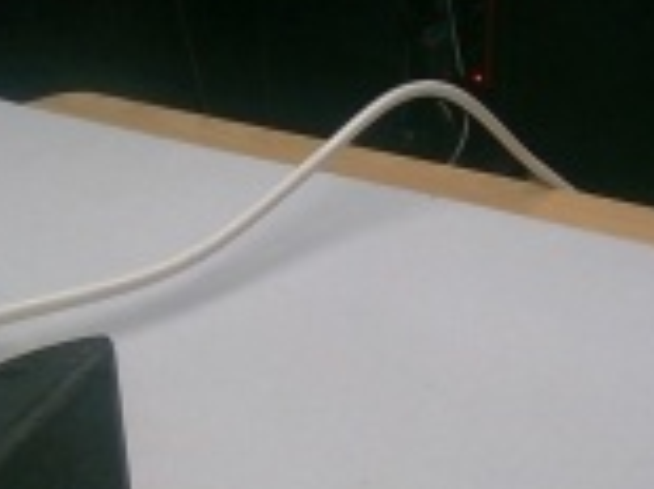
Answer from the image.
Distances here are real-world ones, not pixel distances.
The direct distance between point (x=470, y=221) and point (x=626, y=398) works out to seventeen centimetres.
Ranking point (x=73, y=212) and point (x=626, y=398) by depth, the farther comes out as point (x=73, y=212).
Measured from the camera, point (x=453, y=280) is forty-one centimetres away.
From the lens, point (x=52, y=2) is about one hundred forty-three centimetres away.
Point (x=23, y=457) sits seven centimetres from the camera.
Of point (x=470, y=221) and point (x=618, y=141), the camera is closer to point (x=470, y=221).
